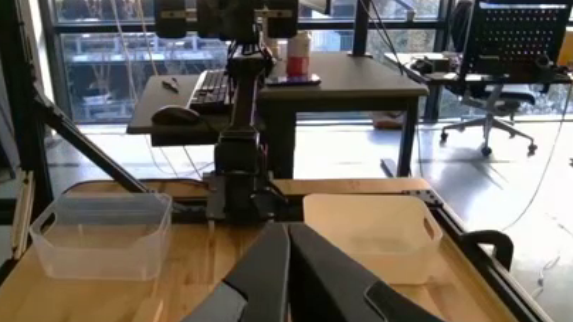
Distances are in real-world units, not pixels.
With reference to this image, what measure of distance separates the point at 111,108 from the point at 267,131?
112.16 inches

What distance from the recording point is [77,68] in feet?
11.550

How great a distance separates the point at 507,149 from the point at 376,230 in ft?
10.473

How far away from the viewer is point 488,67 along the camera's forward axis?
233.9 cm

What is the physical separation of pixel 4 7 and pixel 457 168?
3.102 metres

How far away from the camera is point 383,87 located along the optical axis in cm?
123.3

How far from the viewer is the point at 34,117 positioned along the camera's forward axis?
71.7 centimetres

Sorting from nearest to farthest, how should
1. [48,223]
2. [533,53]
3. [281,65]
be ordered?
[48,223] < [281,65] < [533,53]

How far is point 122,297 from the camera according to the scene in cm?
63.4

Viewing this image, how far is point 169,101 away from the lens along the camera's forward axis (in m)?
1.333

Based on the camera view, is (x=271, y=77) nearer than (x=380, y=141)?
Yes

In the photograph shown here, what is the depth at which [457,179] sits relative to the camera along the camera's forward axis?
10.257 feet

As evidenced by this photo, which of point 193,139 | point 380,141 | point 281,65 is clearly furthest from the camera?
point 380,141

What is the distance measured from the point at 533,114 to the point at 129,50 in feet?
10.848

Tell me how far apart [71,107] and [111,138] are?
545 millimetres

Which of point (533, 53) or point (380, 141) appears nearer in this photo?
point (533, 53)

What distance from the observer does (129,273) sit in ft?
2.180

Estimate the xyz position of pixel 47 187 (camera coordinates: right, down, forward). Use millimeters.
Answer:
(-420, 47, 773)

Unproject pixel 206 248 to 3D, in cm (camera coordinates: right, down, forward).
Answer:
(-13.5, 14.7, 76.0)

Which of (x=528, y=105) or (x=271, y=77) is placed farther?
(x=528, y=105)

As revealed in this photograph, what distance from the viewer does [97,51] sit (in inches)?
137.35

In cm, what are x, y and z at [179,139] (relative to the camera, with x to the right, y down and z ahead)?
(-27.4, -5.4, 115.3)

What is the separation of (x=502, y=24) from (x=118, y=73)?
2.689 metres
